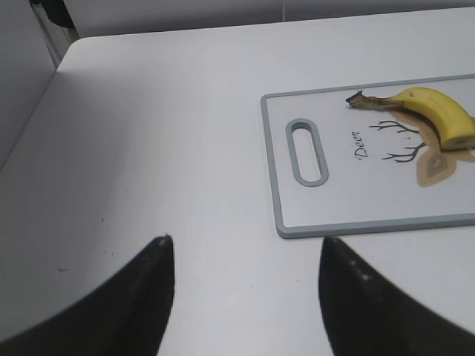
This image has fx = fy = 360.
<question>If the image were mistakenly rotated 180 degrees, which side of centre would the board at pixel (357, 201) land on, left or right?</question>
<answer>Left.</answer>
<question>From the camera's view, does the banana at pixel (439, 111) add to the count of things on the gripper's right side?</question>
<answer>Yes.</answer>
